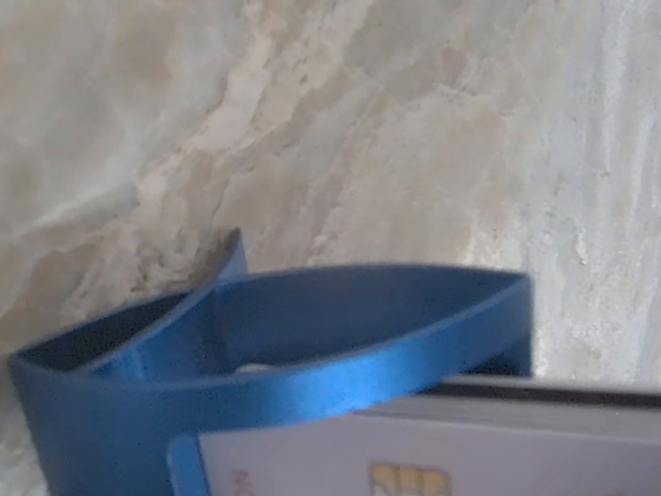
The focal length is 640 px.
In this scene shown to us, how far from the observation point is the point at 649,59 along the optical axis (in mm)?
272

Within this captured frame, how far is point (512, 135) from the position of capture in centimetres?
18.5

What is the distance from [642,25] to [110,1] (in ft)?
0.75

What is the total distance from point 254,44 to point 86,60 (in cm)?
3.2

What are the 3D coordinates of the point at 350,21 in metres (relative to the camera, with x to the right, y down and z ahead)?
(0.002, -0.038, 0.122)

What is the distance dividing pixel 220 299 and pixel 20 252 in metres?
0.03

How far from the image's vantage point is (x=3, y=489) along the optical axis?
71mm

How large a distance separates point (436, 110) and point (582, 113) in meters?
0.09

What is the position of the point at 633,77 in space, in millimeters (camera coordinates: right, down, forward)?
(100, -55, 259)

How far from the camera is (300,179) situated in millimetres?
115

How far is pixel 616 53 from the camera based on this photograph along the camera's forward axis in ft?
0.80

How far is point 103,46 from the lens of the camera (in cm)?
7.8

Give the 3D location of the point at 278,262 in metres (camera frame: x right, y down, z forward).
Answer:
(-0.010, 0.003, 0.113)

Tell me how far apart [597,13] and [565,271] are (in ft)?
0.24

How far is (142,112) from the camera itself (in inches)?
3.33

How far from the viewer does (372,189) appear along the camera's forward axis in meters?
0.14

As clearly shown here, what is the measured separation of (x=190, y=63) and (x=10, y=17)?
2.8 cm

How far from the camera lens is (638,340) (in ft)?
1.04
